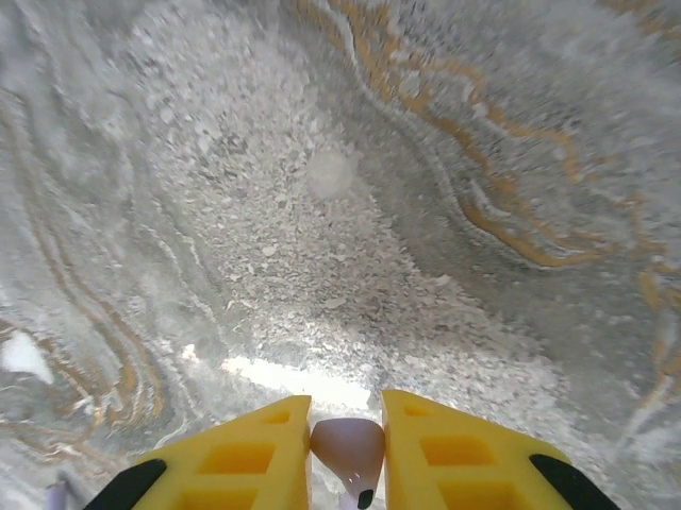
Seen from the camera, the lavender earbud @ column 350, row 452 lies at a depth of 87mm.
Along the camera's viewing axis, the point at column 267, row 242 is 114mm out.
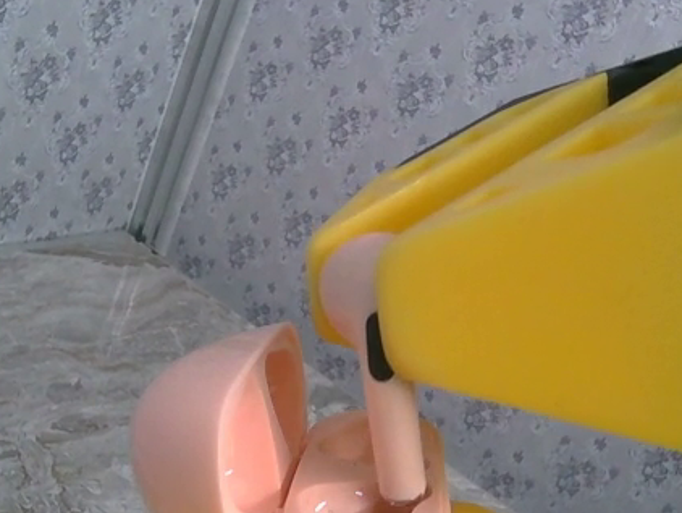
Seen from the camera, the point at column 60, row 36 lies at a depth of 608mm.
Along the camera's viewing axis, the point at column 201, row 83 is 768mm out.
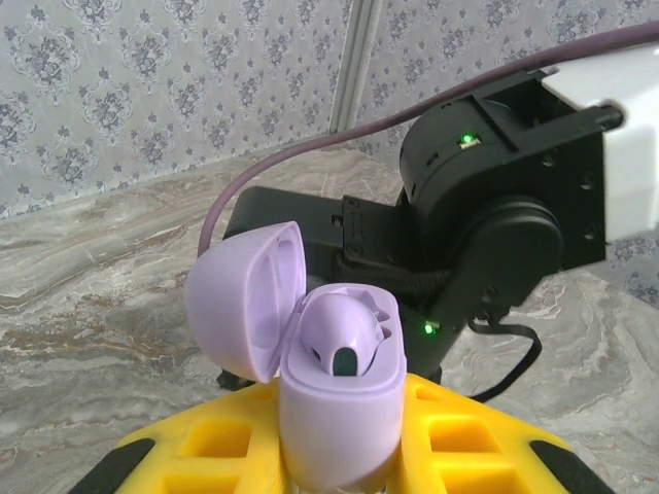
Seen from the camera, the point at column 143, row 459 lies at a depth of 58mm.
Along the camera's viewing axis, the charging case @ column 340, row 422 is 59mm out.
